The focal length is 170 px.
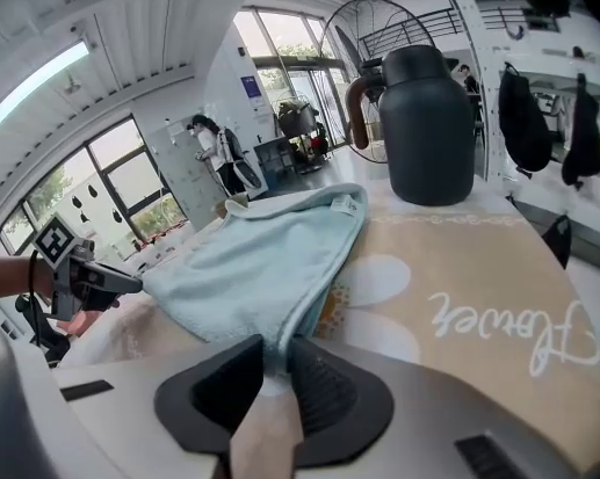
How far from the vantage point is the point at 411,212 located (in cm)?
23.6

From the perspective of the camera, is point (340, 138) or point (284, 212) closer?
point (284, 212)

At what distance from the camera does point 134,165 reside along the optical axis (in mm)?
2125

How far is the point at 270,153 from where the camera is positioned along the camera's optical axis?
3293 millimetres

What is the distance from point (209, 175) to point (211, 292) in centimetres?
280.8

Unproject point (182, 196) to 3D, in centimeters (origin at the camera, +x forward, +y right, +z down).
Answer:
(223.7, -173.0, -66.8)

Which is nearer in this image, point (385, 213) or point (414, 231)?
point (414, 231)

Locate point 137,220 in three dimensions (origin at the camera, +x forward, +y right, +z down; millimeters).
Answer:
(2351, -2874, -375)

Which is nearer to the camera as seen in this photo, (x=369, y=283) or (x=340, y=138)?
(x=369, y=283)

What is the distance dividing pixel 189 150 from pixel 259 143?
142.2 centimetres

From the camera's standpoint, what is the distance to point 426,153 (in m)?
0.20

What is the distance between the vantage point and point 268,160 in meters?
3.27

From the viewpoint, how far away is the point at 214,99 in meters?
2.44

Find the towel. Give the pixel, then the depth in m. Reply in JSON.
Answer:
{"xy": [265, 258], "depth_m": 0.193}

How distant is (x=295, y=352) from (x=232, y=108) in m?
3.80

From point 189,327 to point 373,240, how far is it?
8.92 inches

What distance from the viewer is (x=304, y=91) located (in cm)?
390.1

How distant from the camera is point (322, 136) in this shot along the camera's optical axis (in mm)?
3908
